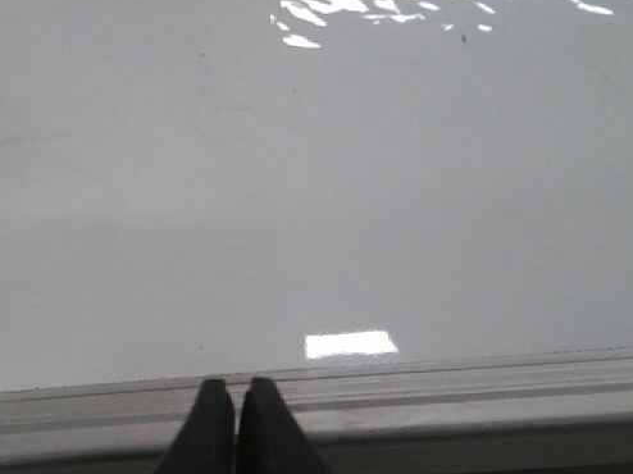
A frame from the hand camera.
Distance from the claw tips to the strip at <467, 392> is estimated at 0.091 m.
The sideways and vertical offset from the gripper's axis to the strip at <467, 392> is 0.066 m to the right and 0.030 m down.
